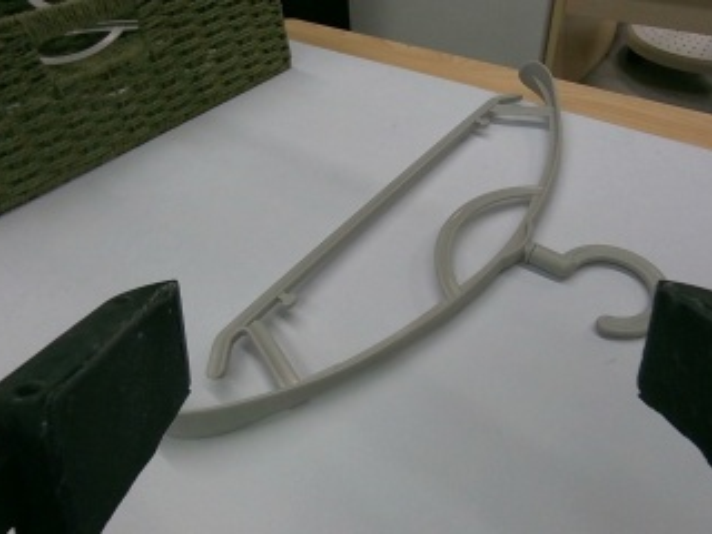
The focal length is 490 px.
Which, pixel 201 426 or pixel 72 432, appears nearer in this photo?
pixel 72 432

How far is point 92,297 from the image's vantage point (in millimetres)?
308

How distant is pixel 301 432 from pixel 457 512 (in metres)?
0.08

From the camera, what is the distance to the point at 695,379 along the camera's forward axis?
0.248 ft

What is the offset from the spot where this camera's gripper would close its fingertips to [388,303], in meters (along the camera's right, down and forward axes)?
(0.007, 0.015, 0.167)

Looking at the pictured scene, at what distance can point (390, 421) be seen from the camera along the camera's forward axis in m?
0.23

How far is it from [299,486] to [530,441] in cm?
10.4

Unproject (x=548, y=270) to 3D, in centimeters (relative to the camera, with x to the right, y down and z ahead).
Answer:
(11.3, 0.2, 28.1)

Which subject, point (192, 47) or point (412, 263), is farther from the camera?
point (192, 47)

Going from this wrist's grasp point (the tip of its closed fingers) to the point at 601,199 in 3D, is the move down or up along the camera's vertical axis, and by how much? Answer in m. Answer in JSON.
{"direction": "up", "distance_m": 0.052}

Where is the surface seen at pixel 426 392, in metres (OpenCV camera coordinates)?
(0.035, 0.062, 0.237)

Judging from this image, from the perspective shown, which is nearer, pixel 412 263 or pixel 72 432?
pixel 72 432

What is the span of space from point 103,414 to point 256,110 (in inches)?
17.14

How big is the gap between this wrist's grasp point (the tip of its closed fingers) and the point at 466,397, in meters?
0.14

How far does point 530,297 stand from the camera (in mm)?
271

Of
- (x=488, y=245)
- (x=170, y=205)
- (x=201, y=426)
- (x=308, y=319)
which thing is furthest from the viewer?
(x=170, y=205)

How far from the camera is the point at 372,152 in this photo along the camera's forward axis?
39.3 cm

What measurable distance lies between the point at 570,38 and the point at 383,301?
1495mm

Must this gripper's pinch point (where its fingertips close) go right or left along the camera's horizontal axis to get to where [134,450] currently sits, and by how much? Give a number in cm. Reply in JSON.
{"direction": "left", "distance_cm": 4.6}

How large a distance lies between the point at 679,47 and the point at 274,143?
5.525 feet

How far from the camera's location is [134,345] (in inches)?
2.99

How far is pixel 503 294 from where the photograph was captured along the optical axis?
0.28m

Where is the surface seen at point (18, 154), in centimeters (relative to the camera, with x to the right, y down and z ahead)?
(-25.5, -8.5, 37.0)

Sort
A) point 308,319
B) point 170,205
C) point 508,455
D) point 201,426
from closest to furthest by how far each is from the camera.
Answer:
1. point 508,455
2. point 201,426
3. point 308,319
4. point 170,205

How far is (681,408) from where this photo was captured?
0.08 metres

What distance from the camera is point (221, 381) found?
25.3 centimetres

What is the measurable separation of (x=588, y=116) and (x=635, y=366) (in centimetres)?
26.5
